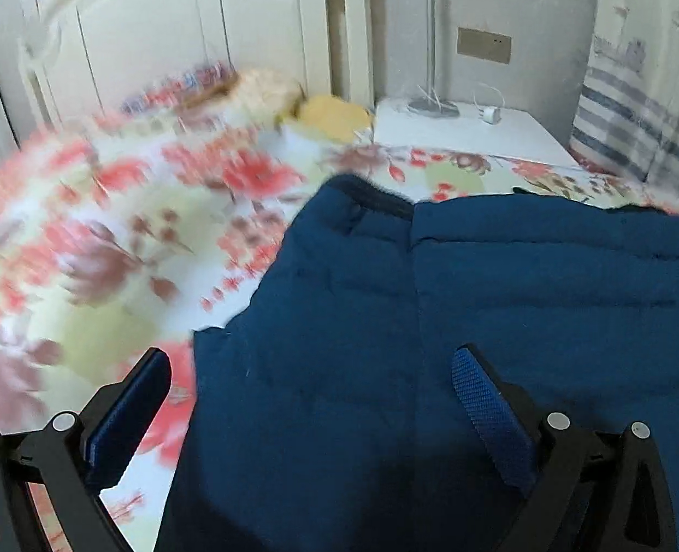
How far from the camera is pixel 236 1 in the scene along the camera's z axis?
723 mm

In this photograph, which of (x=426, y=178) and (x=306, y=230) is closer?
(x=306, y=230)

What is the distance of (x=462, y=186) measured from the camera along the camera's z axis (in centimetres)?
29.2

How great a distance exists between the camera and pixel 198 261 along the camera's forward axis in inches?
8.70

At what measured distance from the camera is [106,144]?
0.885 ft

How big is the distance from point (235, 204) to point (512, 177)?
271 millimetres

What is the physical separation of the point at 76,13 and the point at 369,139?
4.069ft

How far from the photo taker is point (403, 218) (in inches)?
7.47

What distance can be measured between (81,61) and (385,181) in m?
1.394

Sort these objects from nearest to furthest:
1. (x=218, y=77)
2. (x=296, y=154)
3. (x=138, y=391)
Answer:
1. (x=138, y=391)
2. (x=296, y=154)
3. (x=218, y=77)

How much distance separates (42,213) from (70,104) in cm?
137.8

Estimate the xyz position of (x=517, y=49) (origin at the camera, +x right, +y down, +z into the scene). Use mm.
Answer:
(567, -678, 761)

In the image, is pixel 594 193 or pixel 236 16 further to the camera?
pixel 236 16

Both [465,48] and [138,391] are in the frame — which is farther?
[465,48]

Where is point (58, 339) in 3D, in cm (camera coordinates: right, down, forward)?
(-16.3, 4.0, 14.5)

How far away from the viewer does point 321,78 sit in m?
0.898

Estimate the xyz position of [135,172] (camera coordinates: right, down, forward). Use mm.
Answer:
(-174, -88, 242)

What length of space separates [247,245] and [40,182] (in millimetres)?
236

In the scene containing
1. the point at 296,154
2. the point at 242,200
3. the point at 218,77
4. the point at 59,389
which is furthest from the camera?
the point at 218,77

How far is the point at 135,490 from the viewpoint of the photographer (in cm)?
11.6

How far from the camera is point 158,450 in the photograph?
0.133 meters

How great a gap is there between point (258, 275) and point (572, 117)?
3.948 feet

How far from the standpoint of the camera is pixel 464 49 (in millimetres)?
803
